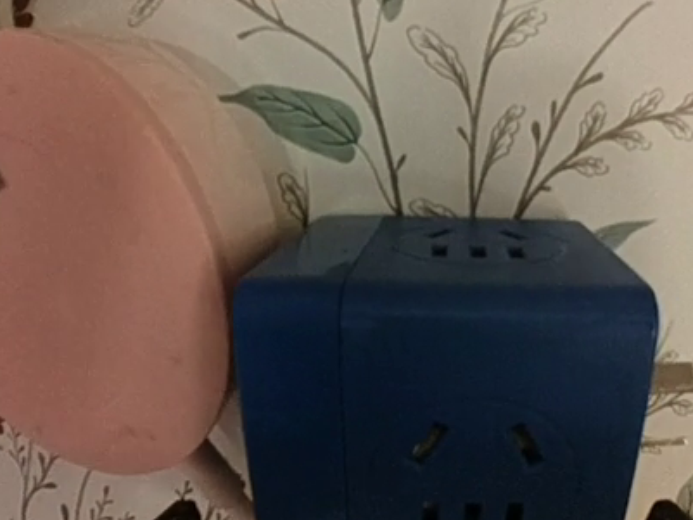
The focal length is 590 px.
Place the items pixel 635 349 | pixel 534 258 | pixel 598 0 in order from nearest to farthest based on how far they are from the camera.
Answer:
1. pixel 635 349
2. pixel 534 258
3. pixel 598 0

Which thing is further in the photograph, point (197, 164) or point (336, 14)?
point (336, 14)

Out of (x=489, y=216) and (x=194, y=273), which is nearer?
(x=194, y=273)

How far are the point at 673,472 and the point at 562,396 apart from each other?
3.69 inches

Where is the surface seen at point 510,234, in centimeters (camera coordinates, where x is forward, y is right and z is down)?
(11.0, 3.2, -0.5)

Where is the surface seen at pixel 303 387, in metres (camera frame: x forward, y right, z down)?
(0.080, -0.006, 0.018)

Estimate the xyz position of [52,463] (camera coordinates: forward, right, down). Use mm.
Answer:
(172, -99, 67)

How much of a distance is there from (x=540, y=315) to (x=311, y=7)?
8.8cm

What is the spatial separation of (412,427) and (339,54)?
8.4 cm

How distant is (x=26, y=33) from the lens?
92 millimetres

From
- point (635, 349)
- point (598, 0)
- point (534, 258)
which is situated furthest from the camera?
point (598, 0)

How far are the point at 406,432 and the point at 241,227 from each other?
0.166 ft

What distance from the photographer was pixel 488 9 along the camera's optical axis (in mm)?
117

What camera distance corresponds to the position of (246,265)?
0.11m

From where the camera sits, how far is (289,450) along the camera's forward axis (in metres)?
0.08

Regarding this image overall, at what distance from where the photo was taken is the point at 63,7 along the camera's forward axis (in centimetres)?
13.5

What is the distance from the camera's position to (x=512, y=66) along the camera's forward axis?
0.12 m

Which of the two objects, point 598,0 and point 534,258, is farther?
point 598,0

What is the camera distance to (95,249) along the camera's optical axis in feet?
0.33

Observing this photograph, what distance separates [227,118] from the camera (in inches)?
5.06

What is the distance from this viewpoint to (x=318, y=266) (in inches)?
3.42

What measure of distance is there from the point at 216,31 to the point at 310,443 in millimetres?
95

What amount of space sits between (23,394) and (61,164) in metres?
0.06
